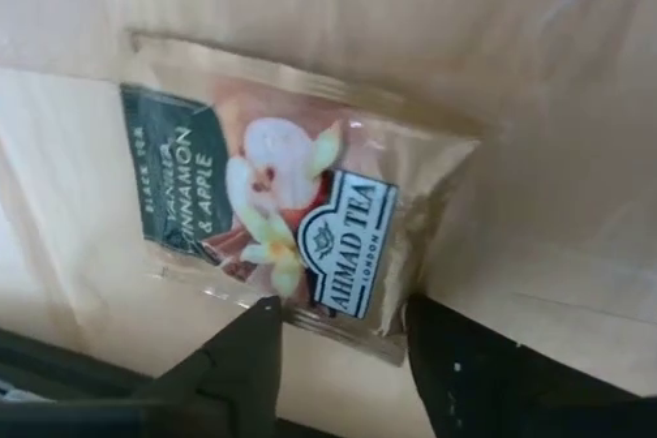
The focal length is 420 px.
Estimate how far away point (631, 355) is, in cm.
9.1
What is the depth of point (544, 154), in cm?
7.4
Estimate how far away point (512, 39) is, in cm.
6.6
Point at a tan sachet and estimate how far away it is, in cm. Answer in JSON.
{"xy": [296, 166], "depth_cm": 8.5}
